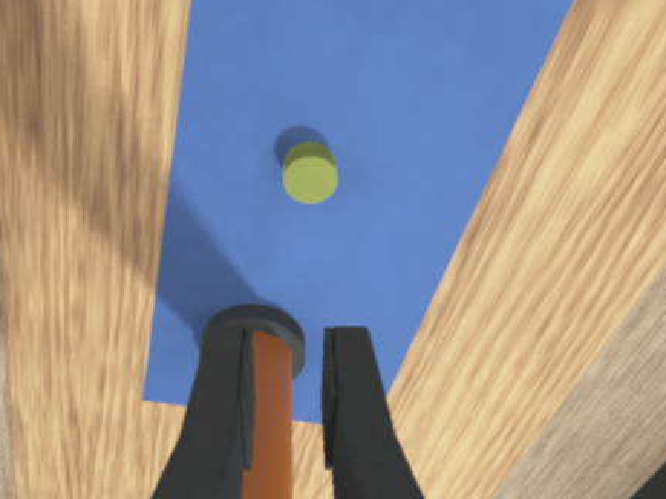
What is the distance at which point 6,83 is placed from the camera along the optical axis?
13.72 inches

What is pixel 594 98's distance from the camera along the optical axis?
38.3 cm

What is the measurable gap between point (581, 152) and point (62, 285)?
40.5cm

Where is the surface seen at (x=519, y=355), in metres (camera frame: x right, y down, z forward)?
(0.165, 0.094, 0.531)

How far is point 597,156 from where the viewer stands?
1.347 ft

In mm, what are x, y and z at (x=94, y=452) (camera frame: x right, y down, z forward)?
(-243, 206, 585)

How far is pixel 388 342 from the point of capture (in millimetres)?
510

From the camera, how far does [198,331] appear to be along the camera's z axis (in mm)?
490

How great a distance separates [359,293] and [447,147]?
0.469ft

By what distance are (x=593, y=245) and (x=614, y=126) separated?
0.102 metres

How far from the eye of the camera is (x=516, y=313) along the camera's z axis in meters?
0.499

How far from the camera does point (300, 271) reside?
45.6 cm

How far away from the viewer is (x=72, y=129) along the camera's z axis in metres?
0.371

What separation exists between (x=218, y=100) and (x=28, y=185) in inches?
6.10

